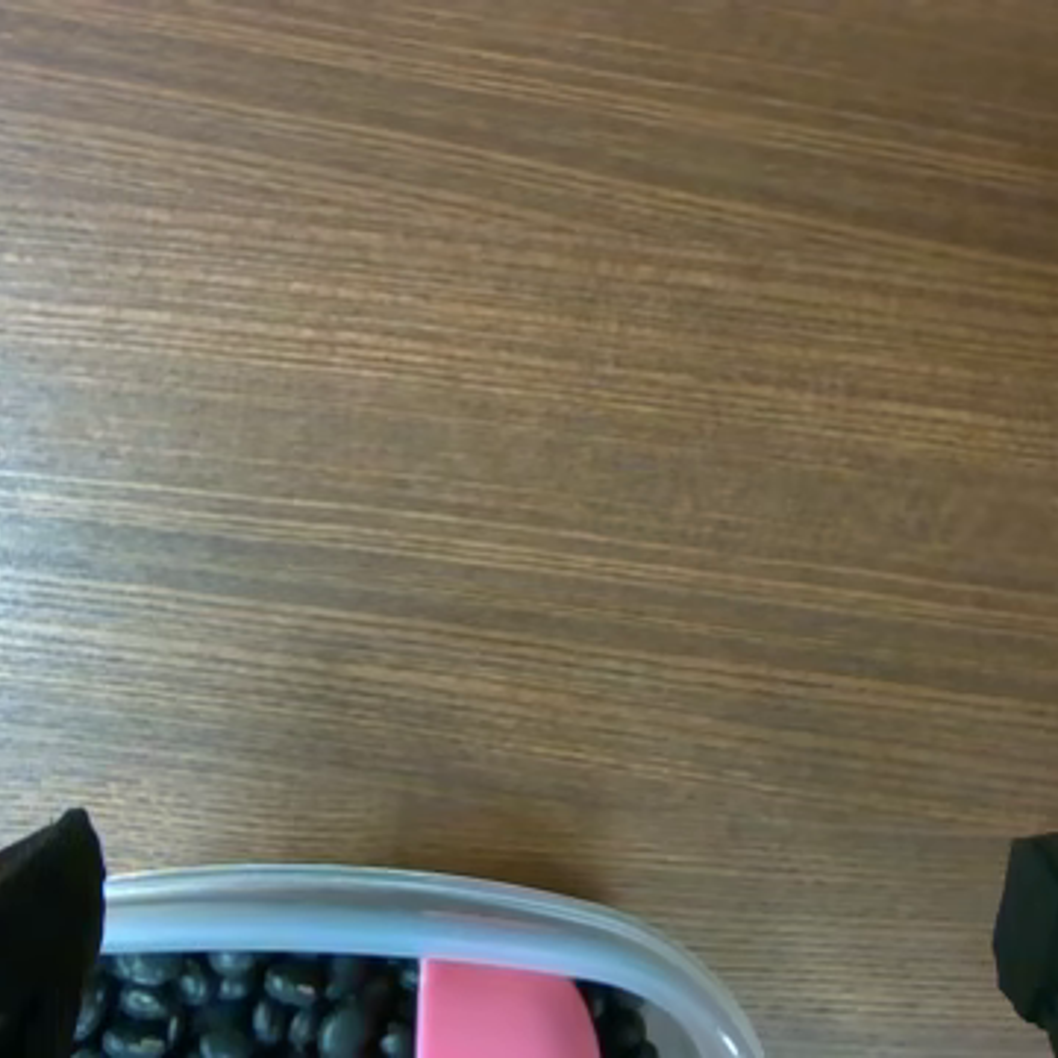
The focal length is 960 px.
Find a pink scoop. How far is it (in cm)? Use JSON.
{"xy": [495, 1012], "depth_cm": 17.2}
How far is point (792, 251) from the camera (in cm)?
25.4
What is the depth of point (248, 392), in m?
0.243
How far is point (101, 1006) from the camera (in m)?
0.170
